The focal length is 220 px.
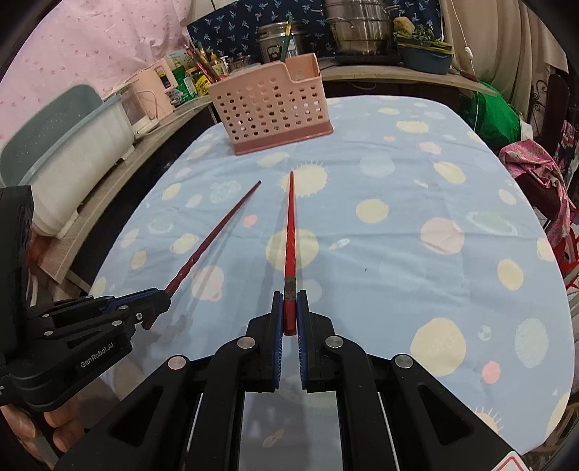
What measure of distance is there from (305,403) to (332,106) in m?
0.542

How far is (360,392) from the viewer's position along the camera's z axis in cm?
5.0

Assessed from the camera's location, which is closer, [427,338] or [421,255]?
[427,338]

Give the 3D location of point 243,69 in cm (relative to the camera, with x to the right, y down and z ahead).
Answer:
(-22.0, -80.5, 78.8)

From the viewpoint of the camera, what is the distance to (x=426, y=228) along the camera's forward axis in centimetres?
19.4

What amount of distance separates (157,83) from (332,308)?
0.964 meters

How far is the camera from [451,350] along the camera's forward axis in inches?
4.86

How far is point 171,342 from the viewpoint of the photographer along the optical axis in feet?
0.617

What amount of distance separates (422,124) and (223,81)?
1.169 ft

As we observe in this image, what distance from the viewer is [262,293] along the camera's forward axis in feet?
0.658

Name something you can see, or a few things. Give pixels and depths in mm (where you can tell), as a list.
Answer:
- white tub (68, 159)
- holder (269, 108): 317 mm
- worktop (415, 217): 205 mm
- bright red chopstick (289, 236)

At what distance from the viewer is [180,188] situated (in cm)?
37.1

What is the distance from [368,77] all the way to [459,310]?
73.5 cm

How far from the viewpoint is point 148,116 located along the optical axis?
602 mm

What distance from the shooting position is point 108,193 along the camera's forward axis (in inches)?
13.39

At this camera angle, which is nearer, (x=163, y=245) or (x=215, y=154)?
(x=163, y=245)

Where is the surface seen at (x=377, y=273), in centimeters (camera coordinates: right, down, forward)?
(7.4, 2.6, 18.2)

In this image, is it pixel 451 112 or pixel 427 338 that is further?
pixel 451 112
